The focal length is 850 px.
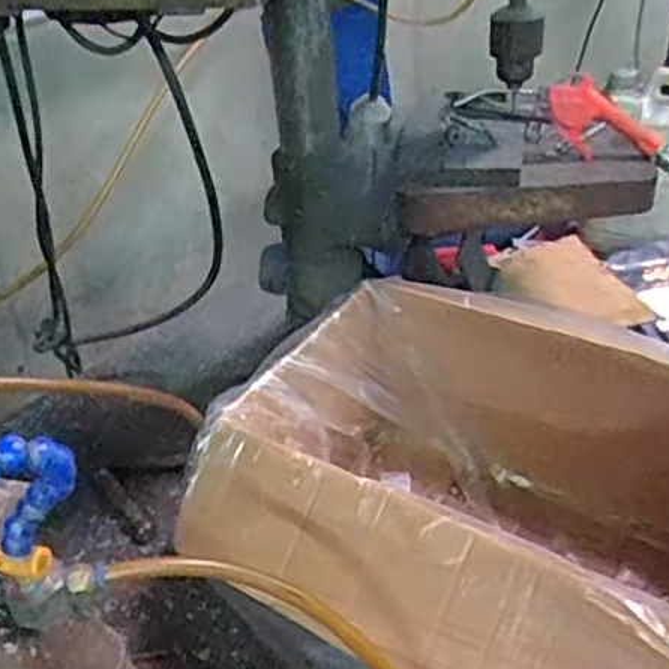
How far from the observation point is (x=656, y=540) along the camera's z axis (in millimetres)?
847

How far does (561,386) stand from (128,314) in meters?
0.87

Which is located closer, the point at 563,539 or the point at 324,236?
the point at 563,539

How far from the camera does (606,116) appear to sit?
890mm

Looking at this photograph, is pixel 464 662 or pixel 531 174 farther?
pixel 531 174

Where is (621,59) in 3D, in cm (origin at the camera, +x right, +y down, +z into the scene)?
(88.7, -84.9, 269.3)

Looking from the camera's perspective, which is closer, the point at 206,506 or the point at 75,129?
the point at 206,506

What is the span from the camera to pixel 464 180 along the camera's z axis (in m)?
0.86

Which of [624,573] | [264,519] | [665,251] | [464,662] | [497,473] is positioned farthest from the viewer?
[665,251]

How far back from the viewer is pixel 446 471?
953 mm

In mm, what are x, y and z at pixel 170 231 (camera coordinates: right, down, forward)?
(-268, -168, 1391)

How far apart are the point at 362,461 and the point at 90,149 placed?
2.124 ft

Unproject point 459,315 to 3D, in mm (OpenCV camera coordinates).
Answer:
(126, -19, 861)

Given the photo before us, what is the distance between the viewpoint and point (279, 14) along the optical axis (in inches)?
33.28

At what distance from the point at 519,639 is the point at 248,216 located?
46.58 inches

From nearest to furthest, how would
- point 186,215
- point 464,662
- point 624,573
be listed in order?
point 464,662
point 624,573
point 186,215

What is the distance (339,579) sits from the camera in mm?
649

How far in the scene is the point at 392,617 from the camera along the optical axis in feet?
2.06

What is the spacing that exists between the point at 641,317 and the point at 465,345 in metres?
0.29

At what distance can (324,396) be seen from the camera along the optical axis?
0.85 m

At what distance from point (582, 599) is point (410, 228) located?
0.46 metres

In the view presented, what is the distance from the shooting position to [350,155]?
98.3cm

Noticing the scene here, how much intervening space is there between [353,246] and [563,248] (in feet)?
1.13
